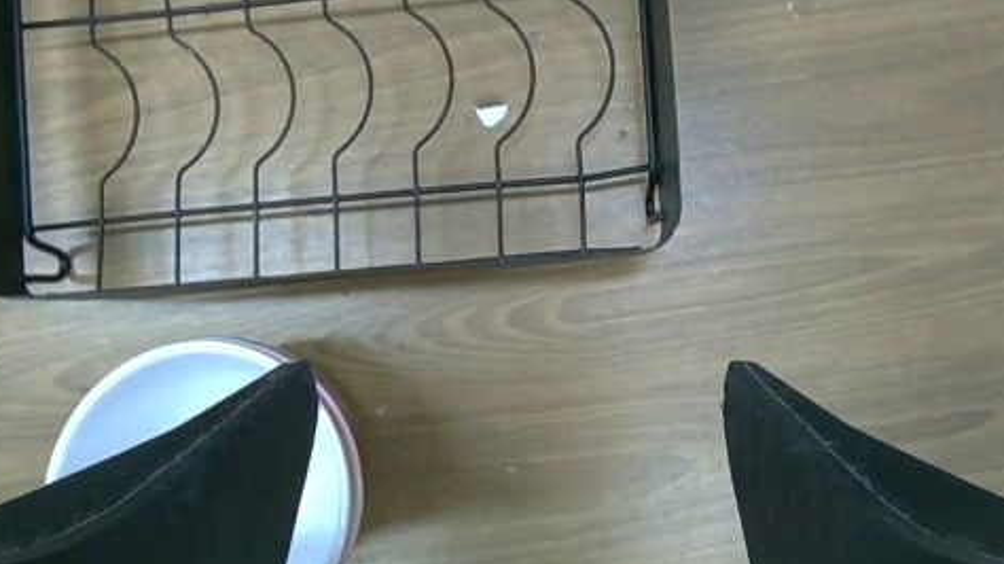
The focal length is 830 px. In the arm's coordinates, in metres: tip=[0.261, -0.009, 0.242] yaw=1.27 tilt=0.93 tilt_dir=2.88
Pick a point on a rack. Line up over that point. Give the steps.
Rack: pixel (278, 20)
Where the gripper would land: (560, 344)
Gap right in the image: about -0.129 m
Gap up in the image: about 0.150 m
Image right, in the arm's axes = (cos(yaw), sin(yaw)) = (cos(1.27), sin(1.27)) = (0.296, 0.955)
Image up, in the arm's axes = (-sin(yaw), cos(yaw)) = (-0.955, 0.296)
Move = gap right * image right + gap up * image up = -0.129 * (0.296, 0.955) + 0.150 * (-0.955, 0.296) = (-0.181, -0.079) m
Goal = tip + move = (0.261, -0.009) + (-0.181, -0.079) = (0.080, -0.088) m
Length of the move = sqrt((-0.181)^2 + (-0.079)^2) = 0.197 m
Already lined up (within 0.02 m)? 0.197 >= 0.02, so no
